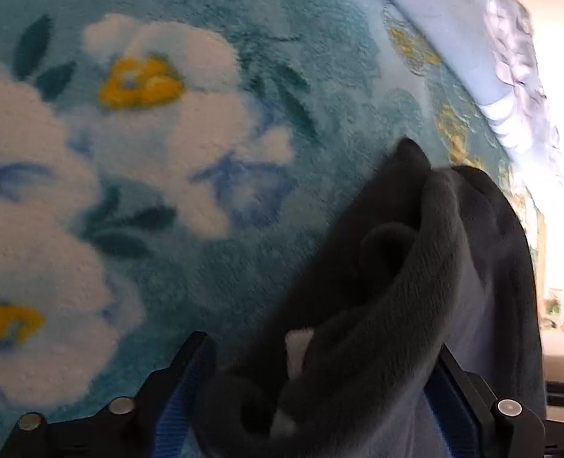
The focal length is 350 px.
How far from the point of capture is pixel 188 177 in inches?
4.35

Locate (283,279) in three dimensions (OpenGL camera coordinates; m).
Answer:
(0.000, -0.020, -0.138)

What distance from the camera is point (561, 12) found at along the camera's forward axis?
170.9 cm

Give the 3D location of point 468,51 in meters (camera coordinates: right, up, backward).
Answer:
(0.176, 0.174, -0.268)

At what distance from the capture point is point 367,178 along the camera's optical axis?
0.585 feet

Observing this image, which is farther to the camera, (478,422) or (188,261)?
(188,261)

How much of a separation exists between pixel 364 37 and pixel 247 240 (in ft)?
0.469

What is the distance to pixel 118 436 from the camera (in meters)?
0.059

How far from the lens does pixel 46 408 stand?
7.4 cm

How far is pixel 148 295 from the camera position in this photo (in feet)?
0.330

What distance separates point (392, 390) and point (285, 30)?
0.147 m

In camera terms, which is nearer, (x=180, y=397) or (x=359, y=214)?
(x=180, y=397)

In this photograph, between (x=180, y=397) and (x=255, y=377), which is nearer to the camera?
(x=180, y=397)

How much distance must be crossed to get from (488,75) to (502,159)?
0.177 m

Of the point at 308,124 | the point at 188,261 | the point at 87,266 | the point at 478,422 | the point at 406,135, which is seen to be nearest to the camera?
the point at 478,422

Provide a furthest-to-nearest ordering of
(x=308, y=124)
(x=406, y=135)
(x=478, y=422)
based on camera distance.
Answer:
(x=406, y=135), (x=308, y=124), (x=478, y=422)

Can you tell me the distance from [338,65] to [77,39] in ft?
0.412

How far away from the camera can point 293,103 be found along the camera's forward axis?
0.466 ft

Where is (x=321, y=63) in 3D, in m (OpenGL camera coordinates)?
(0.018, 0.081, -0.154)

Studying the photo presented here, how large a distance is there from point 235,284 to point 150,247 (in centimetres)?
3.5

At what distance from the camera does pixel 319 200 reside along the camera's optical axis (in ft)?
0.502

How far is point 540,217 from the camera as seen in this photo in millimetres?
692

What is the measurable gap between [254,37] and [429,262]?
0.361 feet
